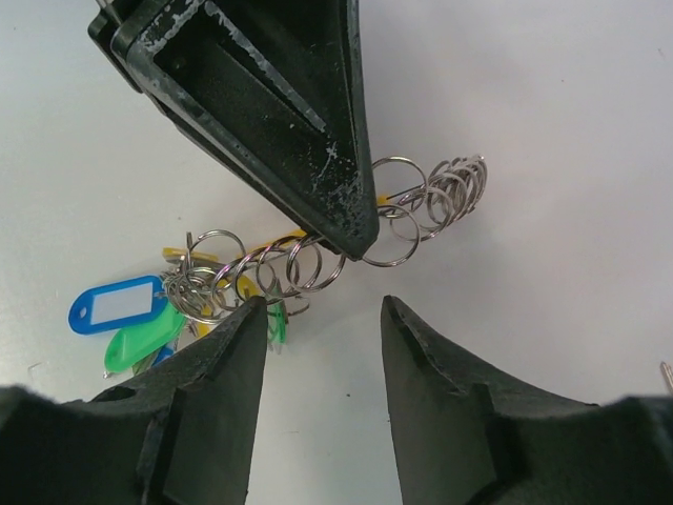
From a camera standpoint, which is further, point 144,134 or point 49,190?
point 144,134

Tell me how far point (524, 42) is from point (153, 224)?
28.7 centimetres

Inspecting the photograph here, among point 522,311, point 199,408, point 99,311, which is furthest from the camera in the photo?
point 522,311

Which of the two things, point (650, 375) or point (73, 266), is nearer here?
point (73, 266)

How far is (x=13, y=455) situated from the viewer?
0.033 meters

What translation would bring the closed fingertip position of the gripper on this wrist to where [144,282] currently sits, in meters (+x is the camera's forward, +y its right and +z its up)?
(0.063, -0.087, 0.003)

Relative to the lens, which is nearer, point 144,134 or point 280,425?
point 280,425

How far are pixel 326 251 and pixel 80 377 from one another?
13.0 centimetres

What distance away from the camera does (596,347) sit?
0.892 ft

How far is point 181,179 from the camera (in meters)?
0.235

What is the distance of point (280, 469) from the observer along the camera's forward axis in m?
0.208

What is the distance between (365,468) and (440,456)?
0.526 feet

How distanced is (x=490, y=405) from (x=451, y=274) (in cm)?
20.0

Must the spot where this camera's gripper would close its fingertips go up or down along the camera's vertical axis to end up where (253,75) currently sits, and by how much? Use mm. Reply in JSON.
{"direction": "up", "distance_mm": 65}

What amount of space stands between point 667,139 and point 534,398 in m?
0.361

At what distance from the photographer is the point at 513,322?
10.32 inches

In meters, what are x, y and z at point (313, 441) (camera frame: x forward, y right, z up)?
(0.215, -0.011, -0.090)

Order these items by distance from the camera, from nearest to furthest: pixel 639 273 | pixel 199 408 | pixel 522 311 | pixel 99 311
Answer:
1. pixel 199 408
2. pixel 99 311
3. pixel 522 311
4. pixel 639 273

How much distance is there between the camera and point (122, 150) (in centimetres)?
23.1

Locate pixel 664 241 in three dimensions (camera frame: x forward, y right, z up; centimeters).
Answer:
(31.0, 22.4, 0.8)

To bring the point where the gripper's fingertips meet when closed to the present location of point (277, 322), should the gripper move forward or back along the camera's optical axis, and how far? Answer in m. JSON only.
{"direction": "forward", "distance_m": 0.074}

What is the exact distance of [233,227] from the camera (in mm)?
235

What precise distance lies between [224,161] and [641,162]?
31.5 cm

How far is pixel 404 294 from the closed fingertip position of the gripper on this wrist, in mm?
108

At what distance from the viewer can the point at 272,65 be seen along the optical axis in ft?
0.400

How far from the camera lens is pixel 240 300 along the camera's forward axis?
0.203 meters

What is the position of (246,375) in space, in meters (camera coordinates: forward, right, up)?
(0.108, -0.022, -0.029)
